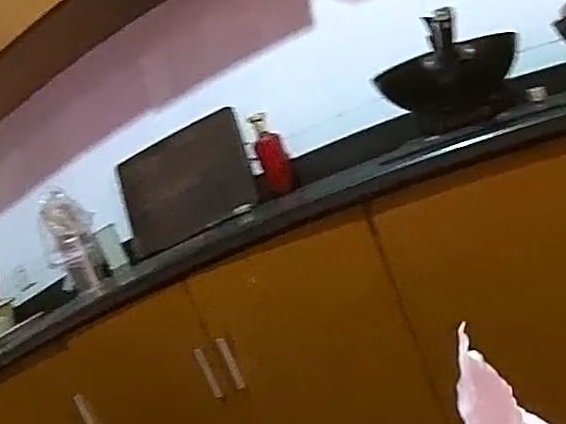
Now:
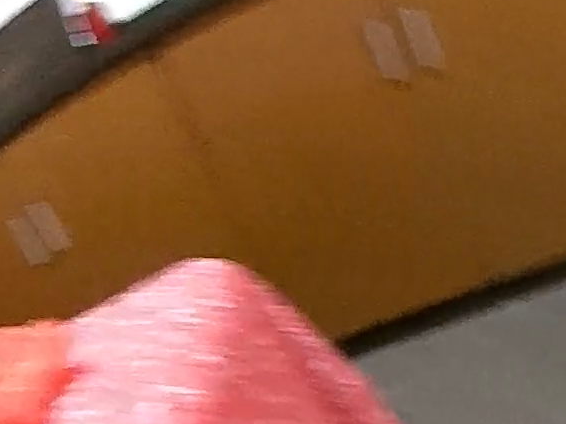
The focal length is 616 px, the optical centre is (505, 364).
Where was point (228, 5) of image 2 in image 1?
[444, 178]
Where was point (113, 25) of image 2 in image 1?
[290, 161]
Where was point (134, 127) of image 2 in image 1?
[336, 284]
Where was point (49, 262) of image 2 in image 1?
[227, 397]
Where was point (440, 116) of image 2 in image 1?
out of view
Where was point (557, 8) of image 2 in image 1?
out of view
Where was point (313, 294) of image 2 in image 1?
out of view
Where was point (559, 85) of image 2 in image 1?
out of view
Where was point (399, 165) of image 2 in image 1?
out of view
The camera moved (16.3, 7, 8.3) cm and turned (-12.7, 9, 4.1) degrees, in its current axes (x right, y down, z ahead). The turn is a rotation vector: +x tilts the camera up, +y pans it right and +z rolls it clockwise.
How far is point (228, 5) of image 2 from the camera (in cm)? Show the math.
In image 1: (444, 178)
Lens distortion: too large to triangulate
Estimated depth ≈ 78.1 cm
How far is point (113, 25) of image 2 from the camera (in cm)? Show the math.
In image 1: (290, 161)
Lens distortion: too large to triangulate
Estimated depth ≈ 113.1 cm
